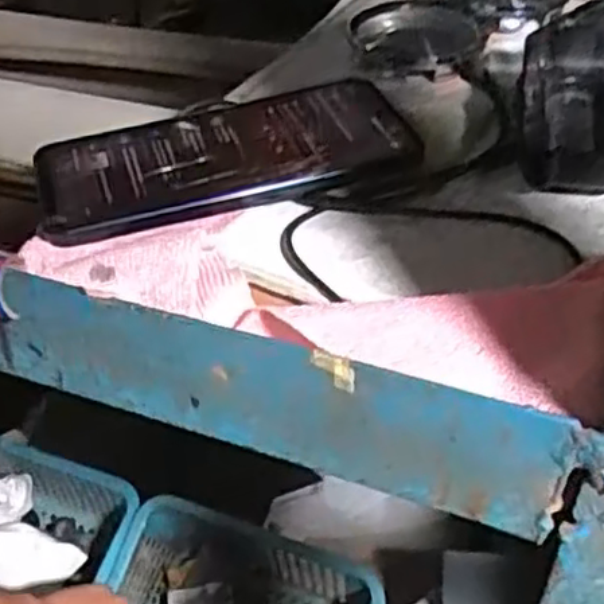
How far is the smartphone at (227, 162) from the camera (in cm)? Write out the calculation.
Edges: (39, 207), (412, 128)
Real span parallel to the image plane ≈ 16.7 cm
Span in pixels = √((412 − 39)² + (207 − 128)²) = 381 px
Focal length ≈ 860 px
Depth = focal length × real span ÷ span in pixels = 860 × 16.7 ÷ 381 = 37.7 cm
